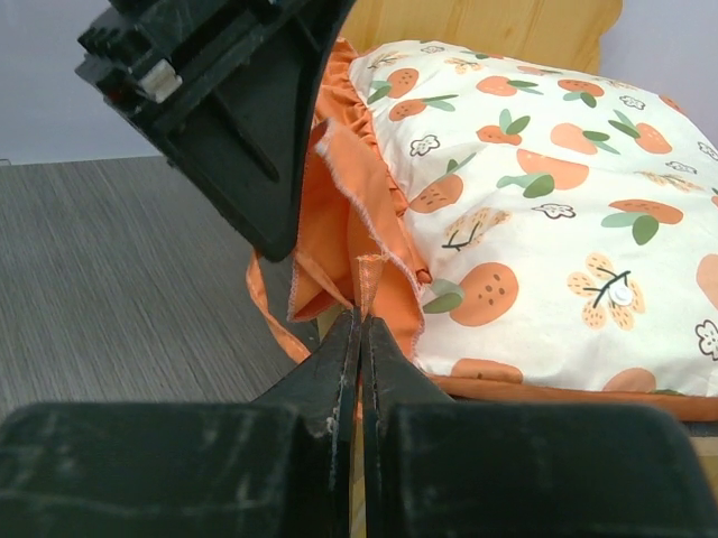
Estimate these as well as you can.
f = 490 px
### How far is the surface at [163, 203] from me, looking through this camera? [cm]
I'd estimate 43.3 centimeters.

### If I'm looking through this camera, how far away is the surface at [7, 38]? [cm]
That's 42.6 centimeters.

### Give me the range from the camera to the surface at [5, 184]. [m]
Its depth is about 0.399 meters.

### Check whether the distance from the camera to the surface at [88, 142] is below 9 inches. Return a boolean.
False

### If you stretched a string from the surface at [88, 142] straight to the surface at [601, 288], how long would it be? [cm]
51.4 centimeters or so.

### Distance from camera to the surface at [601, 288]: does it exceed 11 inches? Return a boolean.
False

